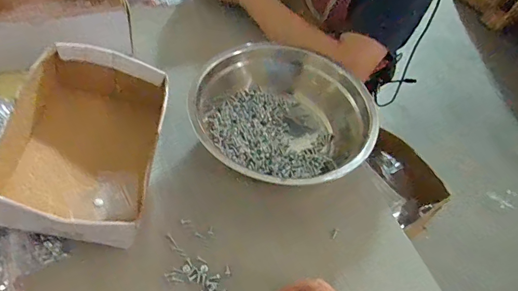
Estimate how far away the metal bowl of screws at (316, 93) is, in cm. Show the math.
Edge pixels: (187, 111), (377, 111)
Real size ~ 26.2 cm
Apparent size = 377 - 187 = 190 px
Focal length ~ 380 px
Depth = focal length * real size / apparent size = 380 * 26.2 / 190 = 52.4 cm
